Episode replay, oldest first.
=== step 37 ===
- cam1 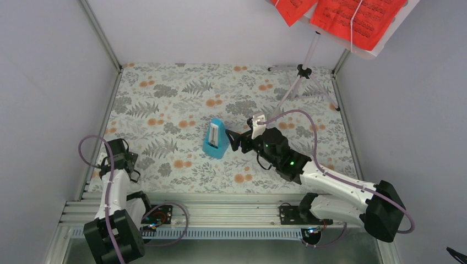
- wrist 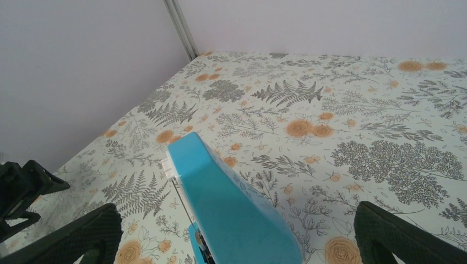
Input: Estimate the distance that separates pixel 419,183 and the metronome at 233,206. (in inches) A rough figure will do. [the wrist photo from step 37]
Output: roughly 10 in
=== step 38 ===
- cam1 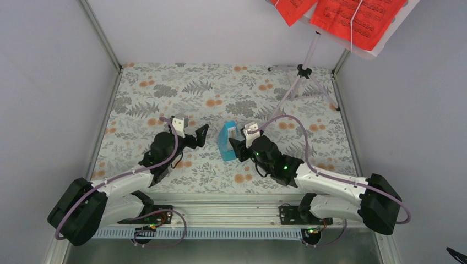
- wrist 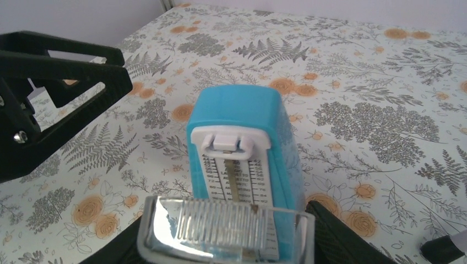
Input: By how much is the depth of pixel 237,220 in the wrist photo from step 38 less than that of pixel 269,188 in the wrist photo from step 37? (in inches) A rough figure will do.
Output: 11 in
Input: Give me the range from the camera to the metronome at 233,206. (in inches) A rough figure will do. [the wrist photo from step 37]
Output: roughly 7 in
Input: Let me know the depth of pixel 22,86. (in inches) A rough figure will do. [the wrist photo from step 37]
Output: roughly 20 in
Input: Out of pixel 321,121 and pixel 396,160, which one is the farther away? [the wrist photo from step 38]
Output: pixel 321,121
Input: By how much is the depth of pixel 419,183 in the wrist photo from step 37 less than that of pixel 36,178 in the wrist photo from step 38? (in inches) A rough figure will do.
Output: 2 in
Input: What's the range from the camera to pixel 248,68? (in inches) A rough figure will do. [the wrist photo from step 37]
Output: roughly 25 in
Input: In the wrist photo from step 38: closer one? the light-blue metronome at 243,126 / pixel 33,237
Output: the light-blue metronome at 243,126
